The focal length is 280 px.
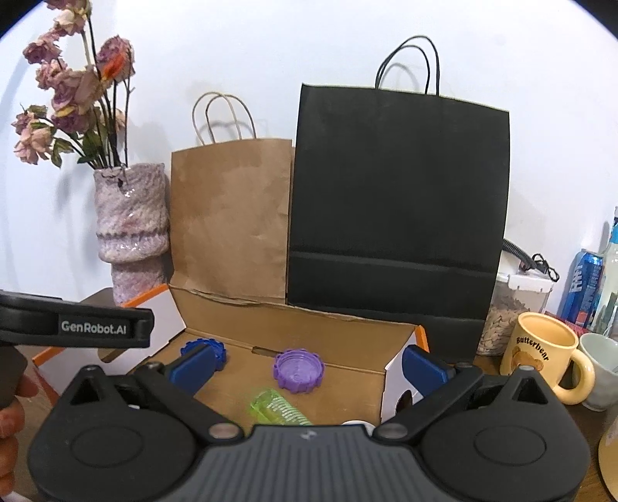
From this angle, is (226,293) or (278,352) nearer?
(278,352)

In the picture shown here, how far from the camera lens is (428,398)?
6.9 cm

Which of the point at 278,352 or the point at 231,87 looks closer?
the point at 278,352

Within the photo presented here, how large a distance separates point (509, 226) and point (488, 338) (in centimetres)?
19.3

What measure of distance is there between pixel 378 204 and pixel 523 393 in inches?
10.37

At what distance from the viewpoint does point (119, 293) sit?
1.330 feet

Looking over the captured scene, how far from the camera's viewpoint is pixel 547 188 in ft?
1.13

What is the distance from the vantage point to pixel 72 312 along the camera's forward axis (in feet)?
0.32

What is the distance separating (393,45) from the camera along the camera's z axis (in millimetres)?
318

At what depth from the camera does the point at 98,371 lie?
7.0cm

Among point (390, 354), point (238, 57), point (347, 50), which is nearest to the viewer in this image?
point (390, 354)

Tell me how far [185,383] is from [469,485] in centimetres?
9.8

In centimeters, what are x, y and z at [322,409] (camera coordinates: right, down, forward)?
(1.3, 12.9, 26.7)

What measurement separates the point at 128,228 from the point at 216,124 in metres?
0.22

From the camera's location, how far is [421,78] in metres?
0.33

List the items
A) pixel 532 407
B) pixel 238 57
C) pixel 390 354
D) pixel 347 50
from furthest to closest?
pixel 238 57 > pixel 347 50 > pixel 390 354 > pixel 532 407

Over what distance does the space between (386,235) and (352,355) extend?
5.58 inches

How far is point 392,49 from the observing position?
32.1 centimetres

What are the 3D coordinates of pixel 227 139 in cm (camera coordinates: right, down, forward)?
(-13.3, -22.7, 41.2)

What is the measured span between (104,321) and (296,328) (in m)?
0.23

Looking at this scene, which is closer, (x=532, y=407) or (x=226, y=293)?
(x=532, y=407)

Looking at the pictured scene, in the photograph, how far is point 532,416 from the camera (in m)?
0.05

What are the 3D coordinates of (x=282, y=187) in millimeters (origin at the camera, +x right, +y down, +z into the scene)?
(-36, -123, 369)
